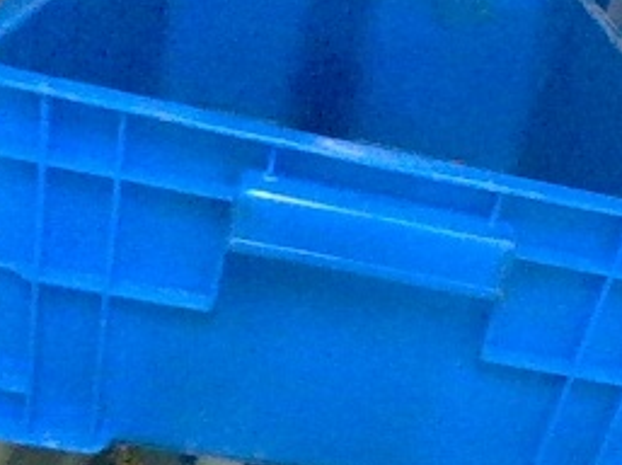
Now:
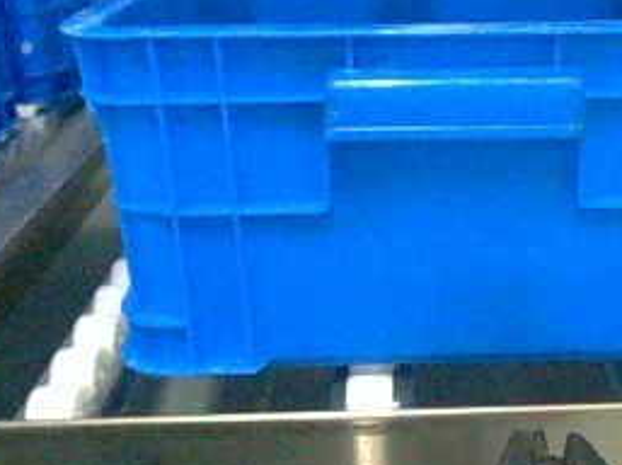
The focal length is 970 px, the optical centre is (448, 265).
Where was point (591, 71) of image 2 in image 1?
[526, 233]
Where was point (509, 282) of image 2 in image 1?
[389, 413]
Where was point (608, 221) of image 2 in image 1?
[506, 376]
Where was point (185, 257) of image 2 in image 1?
[38, 325]
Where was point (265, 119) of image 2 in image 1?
[161, 205]
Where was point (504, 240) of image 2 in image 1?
[394, 374]
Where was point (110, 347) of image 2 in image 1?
out of view
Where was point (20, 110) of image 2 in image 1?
out of view
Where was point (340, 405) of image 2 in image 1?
out of view
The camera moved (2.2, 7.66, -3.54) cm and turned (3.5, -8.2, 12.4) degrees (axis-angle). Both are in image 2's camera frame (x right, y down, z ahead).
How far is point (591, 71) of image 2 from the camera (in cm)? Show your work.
Match in image 1: (526, 233)
Lens distortion: small
Without the rotation = (526, 233) rotated by (-3.5, 8.2, -12.4) degrees = (665, 260)
Disparity in y = 260 − 71 = 189 px
Pixels from centre = 260 − 265 = -5 px
Depth = (focal length × move down − pixels from centre × move ahead) ÷ disparity = (970 × 7.66 − (-5) × (-3.54)) ÷ 189 = (7430.2 − 17.7) ÷ 189 = 7412.5 ÷ 189 = 39.2 cm
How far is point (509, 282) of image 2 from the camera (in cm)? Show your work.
Match in image 1: (389, 413)
Lens distortion: small
Without the rotation = (389, 413) rotated by (-3.5, 8.2, -12.4) degrees = (567, 469)
Disparity in y = 469 − 282 = 187 px
Pixels from centre = 469 − 265 = 204 px
Depth = (focal length × move down − pixels from centre × move ahead) ÷ disparity = (970 × 7.66 − 204 × (-3.54)) ÷ 187 = (7430.2 − (-722.16)) ÷ 187 = 8152.36 ÷ 187 = 43.6 cm
